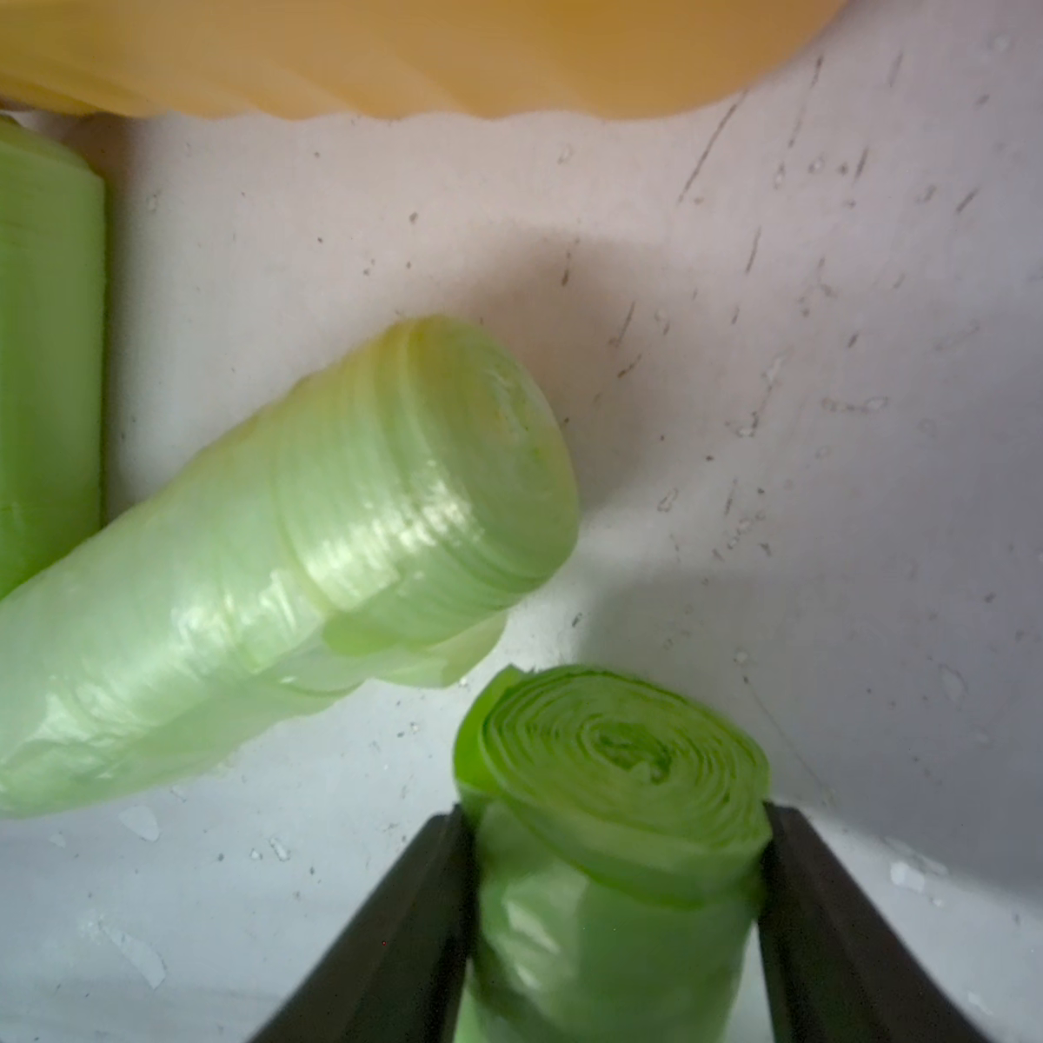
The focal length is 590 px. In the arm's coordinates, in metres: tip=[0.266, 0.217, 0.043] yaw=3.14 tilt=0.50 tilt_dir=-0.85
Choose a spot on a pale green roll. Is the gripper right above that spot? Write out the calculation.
Pale green roll: at (332, 555)
Spot straight below the gripper: (612, 843)
Offset right in the image ≈ -0.037 m
Offset up in the image ≈ 0.045 m
Image right, in the arm's axes = (cos(yaw), sin(yaw)) = (cos(3.14), sin(3.14)) = (-1.000, 0.002)
Image up, in the arm's axes = (-sin(yaw), cos(yaw)) = (-0.002, -1.000)
Move = offset right × image right + offset up × image up = -0.037 × (-1.000, 0.002) + 0.045 × (-0.002, -1.000) = (0.037, -0.045) m
Goal = tip + move = (0.266, 0.217) + (0.037, -0.045) = (0.303, 0.172) m
Length of the move = √(0.037² + (-0.045)²) = 0.058 m
Lined up (within 0.02 m)? 0.058 ≥ 0.02, so no
